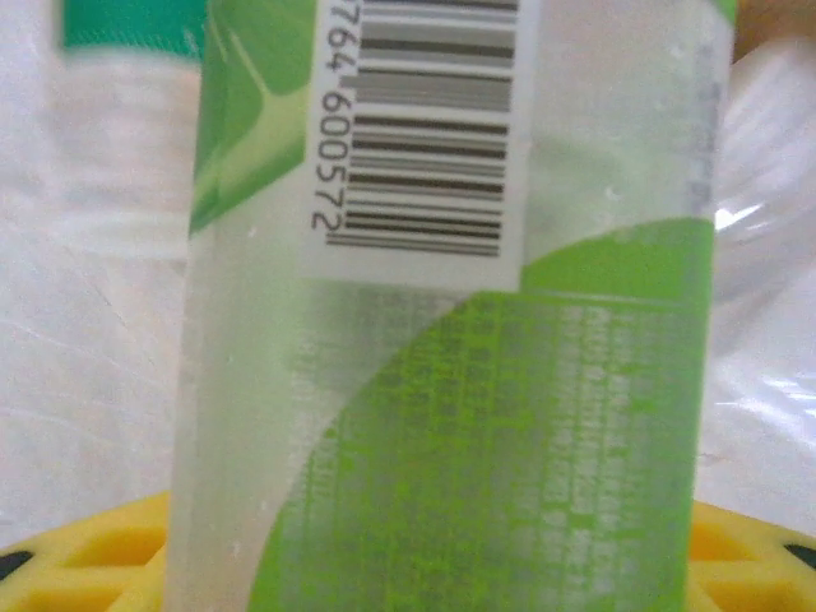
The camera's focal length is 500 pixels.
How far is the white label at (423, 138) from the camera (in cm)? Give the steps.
Physical span ≈ 2.4 cm
Endpoints: (309, 130), (529, 147)
Span in pixels = √((529 - 309)² + (147 - 130)²) = 221 px
Distance = focal length · physical span / span in pixels = 500 · 2.4 / 221 = 5.4 cm
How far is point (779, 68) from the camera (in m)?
0.093
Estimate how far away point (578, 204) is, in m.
0.053
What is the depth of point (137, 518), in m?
0.071
